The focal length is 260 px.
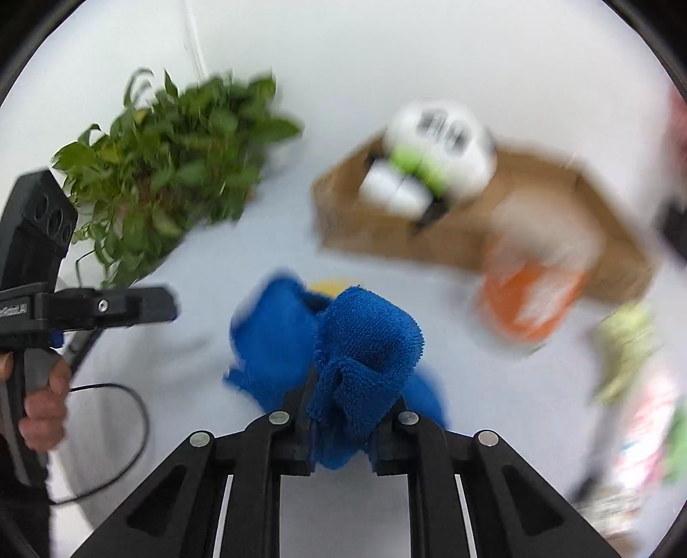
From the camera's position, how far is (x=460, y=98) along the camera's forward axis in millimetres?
394

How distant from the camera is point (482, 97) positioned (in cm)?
36.9

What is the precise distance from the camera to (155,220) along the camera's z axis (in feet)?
1.584

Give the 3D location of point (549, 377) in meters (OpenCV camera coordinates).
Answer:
(0.211, 0.082, 0.197)

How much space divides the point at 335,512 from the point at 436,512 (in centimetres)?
16.0

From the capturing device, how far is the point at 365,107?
0.486 metres

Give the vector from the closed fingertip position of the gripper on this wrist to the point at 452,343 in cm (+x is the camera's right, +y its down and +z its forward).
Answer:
(11.1, 1.1, 11.8)

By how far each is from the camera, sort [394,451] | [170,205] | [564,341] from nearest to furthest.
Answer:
[394,451]
[564,341]
[170,205]

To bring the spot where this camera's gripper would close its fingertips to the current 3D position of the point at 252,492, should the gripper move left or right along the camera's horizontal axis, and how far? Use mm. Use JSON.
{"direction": "left", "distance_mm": 23}

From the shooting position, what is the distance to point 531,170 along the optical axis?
42.5 centimetres

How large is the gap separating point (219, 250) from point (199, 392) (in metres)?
0.276

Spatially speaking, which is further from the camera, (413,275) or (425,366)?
(413,275)

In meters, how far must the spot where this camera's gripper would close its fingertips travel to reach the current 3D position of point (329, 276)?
0.222

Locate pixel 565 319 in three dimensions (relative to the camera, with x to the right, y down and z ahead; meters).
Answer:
(0.277, 0.029, 0.238)

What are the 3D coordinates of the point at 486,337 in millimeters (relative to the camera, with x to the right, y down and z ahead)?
(152, 43, 245)

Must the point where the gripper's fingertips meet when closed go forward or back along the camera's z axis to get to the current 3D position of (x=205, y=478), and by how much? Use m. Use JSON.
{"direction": "back", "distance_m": 0.076}

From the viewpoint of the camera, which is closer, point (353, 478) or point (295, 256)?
point (353, 478)

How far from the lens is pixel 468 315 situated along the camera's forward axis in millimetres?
269

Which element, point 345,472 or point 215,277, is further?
point 215,277

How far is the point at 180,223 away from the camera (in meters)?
0.531

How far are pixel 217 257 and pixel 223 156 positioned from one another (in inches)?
12.37

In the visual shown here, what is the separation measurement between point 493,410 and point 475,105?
0.553m

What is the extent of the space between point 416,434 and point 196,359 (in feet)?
0.924

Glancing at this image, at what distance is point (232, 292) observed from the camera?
34.8 cm

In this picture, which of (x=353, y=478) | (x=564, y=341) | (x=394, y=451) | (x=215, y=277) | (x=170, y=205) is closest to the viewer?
(x=394, y=451)

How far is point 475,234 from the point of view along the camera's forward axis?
0.269 metres

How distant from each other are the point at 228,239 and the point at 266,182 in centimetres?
27.8
